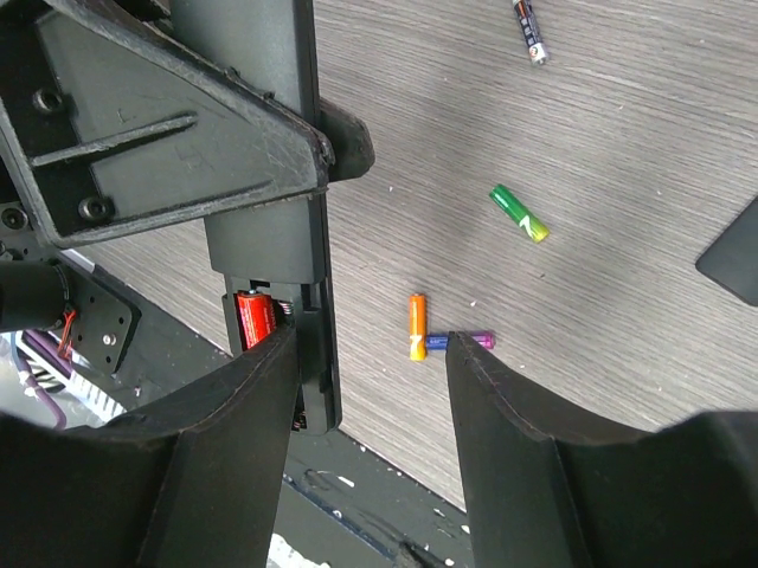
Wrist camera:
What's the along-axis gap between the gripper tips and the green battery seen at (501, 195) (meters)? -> Estimated 0.137 m.
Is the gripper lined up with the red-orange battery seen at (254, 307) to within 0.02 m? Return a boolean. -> False
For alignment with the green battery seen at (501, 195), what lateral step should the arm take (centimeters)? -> My estimate is 7.5 cm to the right.
